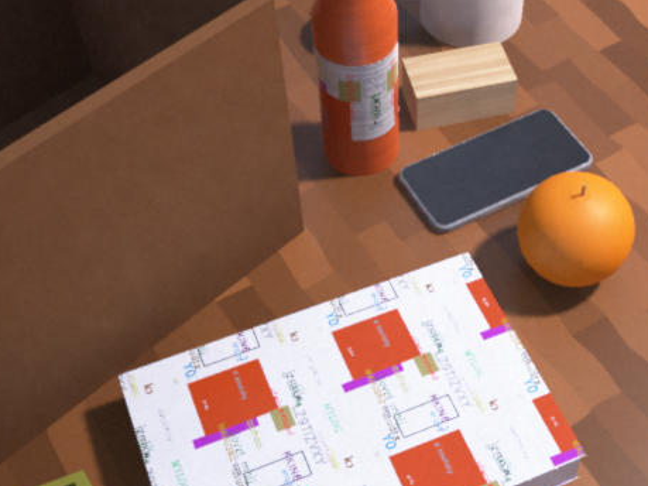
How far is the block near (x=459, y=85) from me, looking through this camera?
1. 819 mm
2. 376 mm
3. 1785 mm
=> 1
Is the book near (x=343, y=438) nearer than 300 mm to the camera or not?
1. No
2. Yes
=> 1
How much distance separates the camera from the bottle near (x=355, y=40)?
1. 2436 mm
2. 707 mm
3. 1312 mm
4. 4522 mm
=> 2
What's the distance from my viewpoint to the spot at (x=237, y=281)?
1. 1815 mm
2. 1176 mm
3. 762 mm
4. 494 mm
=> 3
